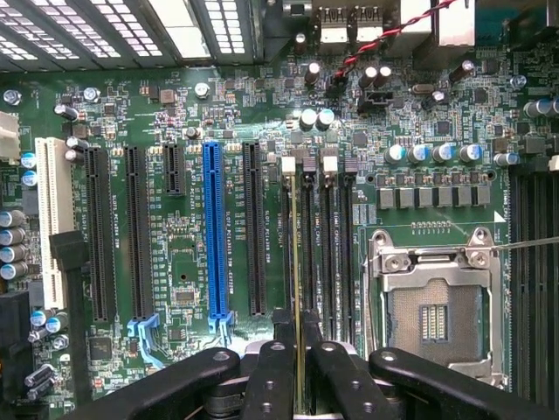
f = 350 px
Q: If I'm looking through this camera, how far away is the spot at <269, 122>?
A: From the lens, the spot at <269, 122> is about 185 mm away.
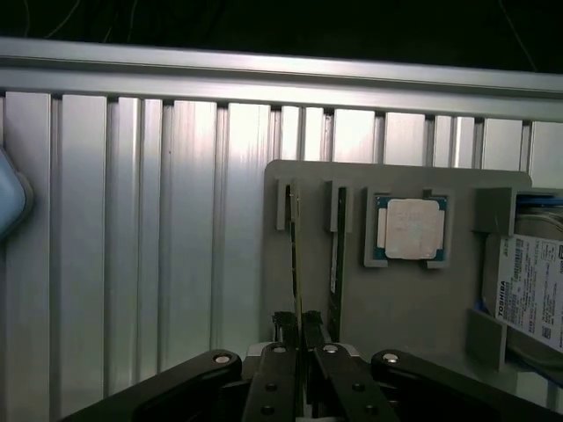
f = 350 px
Q: If I'm looking through this camera, how far away is the spot at <208, 318>?
A: From the lens, the spot at <208, 318> is about 261 mm away.
